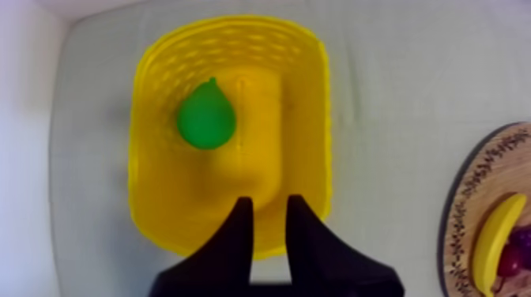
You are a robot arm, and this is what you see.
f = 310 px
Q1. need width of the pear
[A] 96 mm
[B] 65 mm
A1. [B] 65 mm

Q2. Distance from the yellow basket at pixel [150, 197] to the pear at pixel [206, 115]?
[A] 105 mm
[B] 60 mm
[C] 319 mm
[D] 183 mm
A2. [A] 105 mm

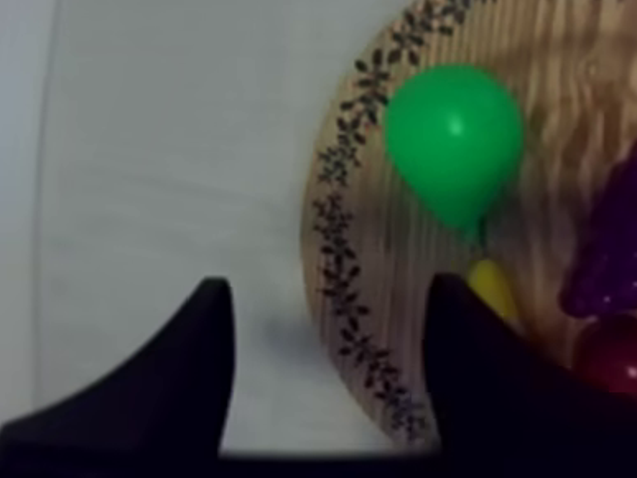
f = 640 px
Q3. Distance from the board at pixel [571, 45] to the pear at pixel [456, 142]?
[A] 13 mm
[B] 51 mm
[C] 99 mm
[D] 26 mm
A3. [C] 99 mm

